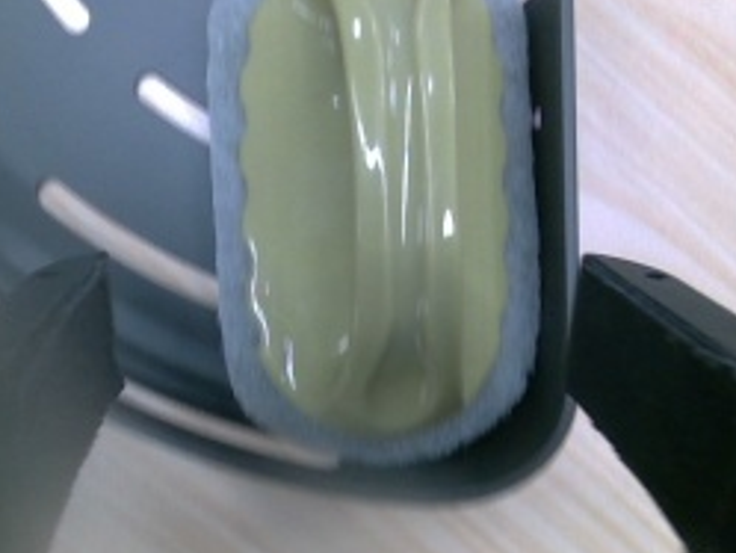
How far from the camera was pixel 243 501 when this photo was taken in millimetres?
183

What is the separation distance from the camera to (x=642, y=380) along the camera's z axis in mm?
87

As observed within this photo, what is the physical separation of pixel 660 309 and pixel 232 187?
98 mm

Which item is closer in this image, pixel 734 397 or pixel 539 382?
pixel 734 397

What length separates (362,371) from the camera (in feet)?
0.46

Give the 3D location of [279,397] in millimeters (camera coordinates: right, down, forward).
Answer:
(-22, 29, 154)

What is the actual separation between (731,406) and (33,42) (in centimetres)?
17.7

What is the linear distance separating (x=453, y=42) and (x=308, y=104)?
0.118 feet

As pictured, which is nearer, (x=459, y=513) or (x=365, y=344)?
(x=365, y=344)

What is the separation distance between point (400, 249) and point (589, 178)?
0.08m

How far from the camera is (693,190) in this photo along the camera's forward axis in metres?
0.20

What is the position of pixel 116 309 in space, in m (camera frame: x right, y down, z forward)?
(-0.071, 0.009, 0.174)

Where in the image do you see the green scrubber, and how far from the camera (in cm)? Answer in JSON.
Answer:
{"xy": [373, 178], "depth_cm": 13.8}

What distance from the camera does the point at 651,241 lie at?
195mm

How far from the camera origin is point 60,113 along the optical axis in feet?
0.55

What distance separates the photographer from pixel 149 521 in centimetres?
18.0

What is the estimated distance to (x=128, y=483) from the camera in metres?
0.18

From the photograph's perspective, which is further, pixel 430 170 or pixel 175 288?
pixel 175 288
